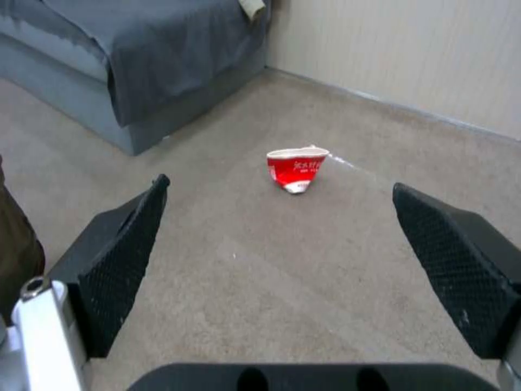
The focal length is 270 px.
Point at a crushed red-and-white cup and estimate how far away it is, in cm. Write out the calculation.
Position in the image: (296, 168)
Edges: (270, 174), (320, 167)
Apparent span = √((320 − 270)² + (174 − 167)²) = 50 px
Actual span ≈ 13.3 cm
Distance = focal length × actual span / apparent span = 270 × 13.3 / 50 = 71.8 cm
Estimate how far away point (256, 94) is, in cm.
107.7
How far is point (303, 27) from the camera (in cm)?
111.2
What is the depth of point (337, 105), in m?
1.039
